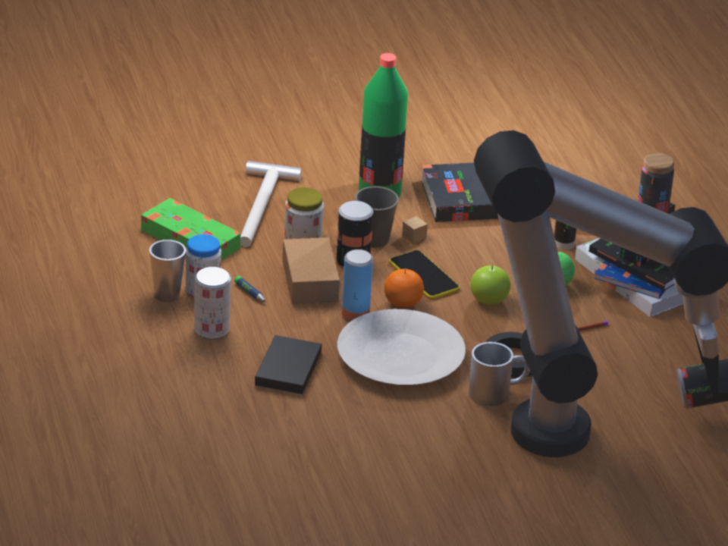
Need depth of the cup at (381, 211) from the camera.
A: 2.63 m
B: 5.01 m
Answer: B
How much distance separates the camera from the block at (414, 230)?
A: 0.88 m
B: 5.07 m
C: 1.58 m
D: 2.83 m
Answer: B
How much distance separates the camera from the box at (310, 271)?
A: 4.90 m
B: 0.54 m
C: 1.12 m
D: 2.35 m
Answer: A
Which has the larger distance to the camera, the spot at (497, 396) or the spot at (574, 48)?
A: the spot at (497, 396)
B: the spot at (574, 48)
Answer: B
Can you estimate how far the block at (414, 230) is from the spot at (497, 396)?
A: 0.90 m
B: 0.53 m
Answer: B
